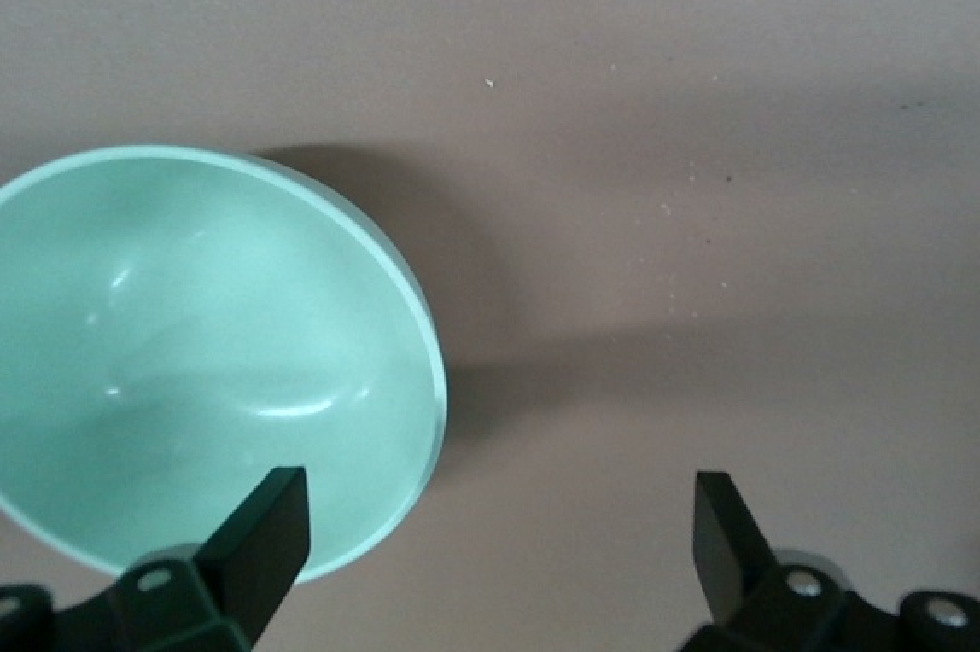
Measured in the wrist cam image, the pale green bowl @ (188,362)'s vertical distance from the end effector's aim line is 1 centimeter up.
Measured along the approach axis, the fingertips are short of the pale green bowl @ (188,362) by 7 centimeters.
The left/right displacement of the pale green bowl @ (188,362) relative to the tool tip is 11 centimeters left.
